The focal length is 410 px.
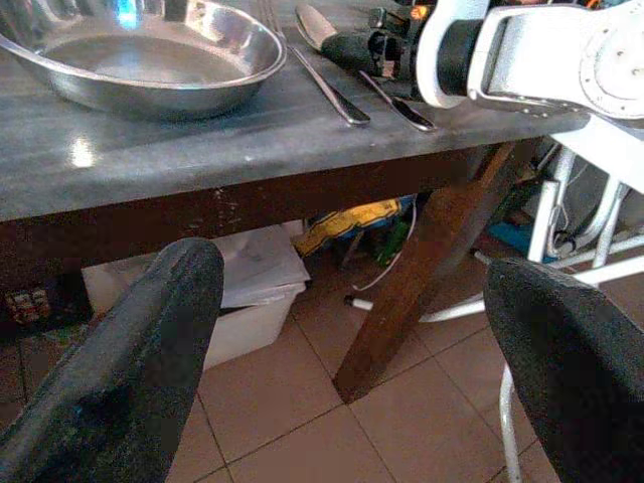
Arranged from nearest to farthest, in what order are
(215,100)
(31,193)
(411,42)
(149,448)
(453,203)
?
1. (149,448)
2. (31,193)
3. (215,100)
4. (411,42)
5. (453,203)

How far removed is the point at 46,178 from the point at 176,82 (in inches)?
4.53

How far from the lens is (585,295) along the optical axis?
7.6 centimetres

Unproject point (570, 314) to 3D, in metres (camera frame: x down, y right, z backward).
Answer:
(0.013, 0.043, -0.073)

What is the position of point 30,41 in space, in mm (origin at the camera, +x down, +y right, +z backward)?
(-109, -160, -221)

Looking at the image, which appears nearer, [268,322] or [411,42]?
[411,42]

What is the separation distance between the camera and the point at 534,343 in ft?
0.266

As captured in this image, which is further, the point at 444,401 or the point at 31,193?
the point at 444,401

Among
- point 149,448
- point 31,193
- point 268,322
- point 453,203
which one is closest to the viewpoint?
point 149,448

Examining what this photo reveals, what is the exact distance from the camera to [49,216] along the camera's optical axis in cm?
18.8

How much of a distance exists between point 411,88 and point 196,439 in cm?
75.1

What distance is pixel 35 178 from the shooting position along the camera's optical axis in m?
0.177

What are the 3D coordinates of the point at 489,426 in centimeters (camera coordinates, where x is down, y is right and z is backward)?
(41.8, 37.2, -92.9)

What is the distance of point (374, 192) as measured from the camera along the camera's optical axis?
0.326 metres

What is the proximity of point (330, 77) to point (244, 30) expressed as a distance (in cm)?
7.2

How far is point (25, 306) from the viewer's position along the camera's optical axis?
2.533 feet

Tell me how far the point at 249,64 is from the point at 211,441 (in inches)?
28.61

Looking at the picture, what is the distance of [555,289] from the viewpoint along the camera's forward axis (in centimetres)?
7.9

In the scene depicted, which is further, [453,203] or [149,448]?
[453,203]

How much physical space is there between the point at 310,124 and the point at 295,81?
0.056 metres

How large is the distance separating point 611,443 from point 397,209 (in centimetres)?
82.3

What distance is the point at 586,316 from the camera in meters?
0.071

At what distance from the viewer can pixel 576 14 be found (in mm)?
211
